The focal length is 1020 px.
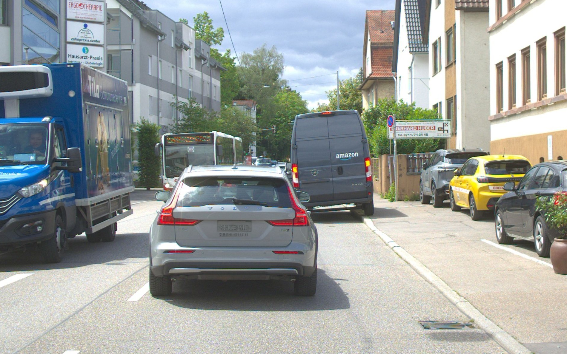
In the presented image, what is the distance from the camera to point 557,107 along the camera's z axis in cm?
2590

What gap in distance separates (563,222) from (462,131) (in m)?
28.4

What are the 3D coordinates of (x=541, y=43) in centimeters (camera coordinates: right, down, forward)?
(692, -356, 2748)

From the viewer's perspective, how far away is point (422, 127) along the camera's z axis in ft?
130

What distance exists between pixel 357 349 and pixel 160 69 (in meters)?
67.4

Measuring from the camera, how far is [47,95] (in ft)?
54.7

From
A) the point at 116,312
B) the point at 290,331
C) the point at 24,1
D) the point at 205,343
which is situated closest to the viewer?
the point at 205,343

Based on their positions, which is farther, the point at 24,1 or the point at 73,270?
the point at 24,1

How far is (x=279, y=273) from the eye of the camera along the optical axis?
10.3 metres

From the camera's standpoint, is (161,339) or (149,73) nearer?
(161,339)

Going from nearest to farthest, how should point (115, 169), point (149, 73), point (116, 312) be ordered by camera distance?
point (116, 312), point (115, 169), point (149, 73)

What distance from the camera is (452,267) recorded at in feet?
48.3

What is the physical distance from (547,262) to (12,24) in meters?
36.7

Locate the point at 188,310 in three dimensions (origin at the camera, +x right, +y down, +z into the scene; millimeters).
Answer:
(-978, 1371, 10560)

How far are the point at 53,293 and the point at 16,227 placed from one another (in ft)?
11.4

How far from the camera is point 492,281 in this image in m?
12.9

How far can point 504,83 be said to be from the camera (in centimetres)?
3267

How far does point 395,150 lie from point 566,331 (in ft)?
106

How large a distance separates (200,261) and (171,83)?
68232mm

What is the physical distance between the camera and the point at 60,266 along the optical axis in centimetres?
1498

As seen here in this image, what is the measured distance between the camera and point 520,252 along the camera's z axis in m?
16.4

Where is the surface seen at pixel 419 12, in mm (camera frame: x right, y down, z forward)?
(7500, -9037, 56541)

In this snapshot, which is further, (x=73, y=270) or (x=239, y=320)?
(x=73, y=270)
